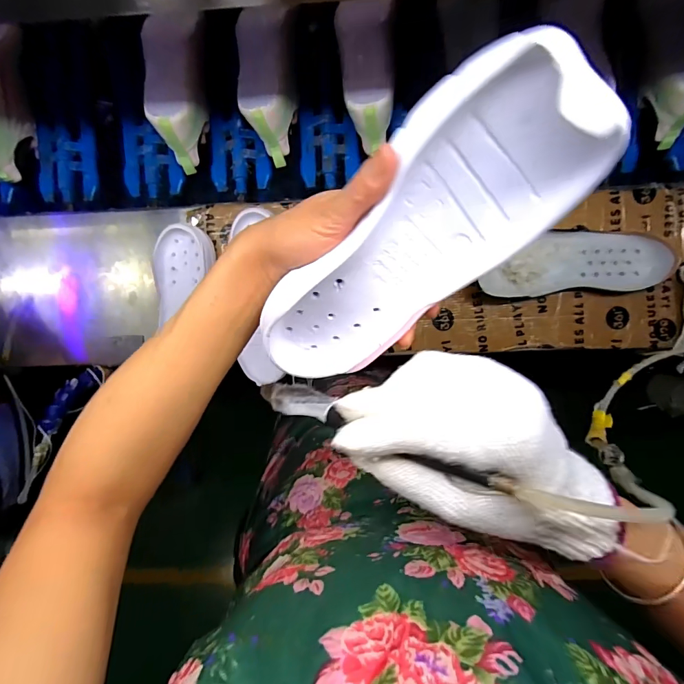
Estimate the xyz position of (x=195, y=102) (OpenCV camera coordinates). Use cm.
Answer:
(-20.0, -32.6, 52.6)

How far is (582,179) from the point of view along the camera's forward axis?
0.191 metres

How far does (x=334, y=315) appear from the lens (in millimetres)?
276

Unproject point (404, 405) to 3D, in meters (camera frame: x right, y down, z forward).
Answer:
(0.033, 0.034, 0.204)

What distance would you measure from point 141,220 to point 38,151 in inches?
8.04

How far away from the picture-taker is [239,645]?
0.169 meters

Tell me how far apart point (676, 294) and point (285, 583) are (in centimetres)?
65.2

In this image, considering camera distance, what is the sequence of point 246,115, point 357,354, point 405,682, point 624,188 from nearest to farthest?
point 405,682, point 357,354, point 246,115, point 624,188

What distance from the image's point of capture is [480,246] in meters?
0.234

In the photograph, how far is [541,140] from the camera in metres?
0.190

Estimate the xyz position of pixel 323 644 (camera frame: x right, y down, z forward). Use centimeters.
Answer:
(-0.8, 13.1, 16.8)

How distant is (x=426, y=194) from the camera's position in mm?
218

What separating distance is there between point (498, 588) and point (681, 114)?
642 millimetres

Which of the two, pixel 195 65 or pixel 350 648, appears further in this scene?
pixel 195 65

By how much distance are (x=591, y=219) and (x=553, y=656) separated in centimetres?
57.1

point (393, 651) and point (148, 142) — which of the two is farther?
point (148, 142)

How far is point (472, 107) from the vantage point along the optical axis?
7.12 inches

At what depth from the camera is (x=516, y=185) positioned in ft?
0.690

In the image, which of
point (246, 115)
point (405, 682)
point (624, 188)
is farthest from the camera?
point (624, 188)

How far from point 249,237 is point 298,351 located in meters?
0.091

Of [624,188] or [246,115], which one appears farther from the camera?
[624,188]

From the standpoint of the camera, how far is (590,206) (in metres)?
0.555

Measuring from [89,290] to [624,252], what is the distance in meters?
0.800
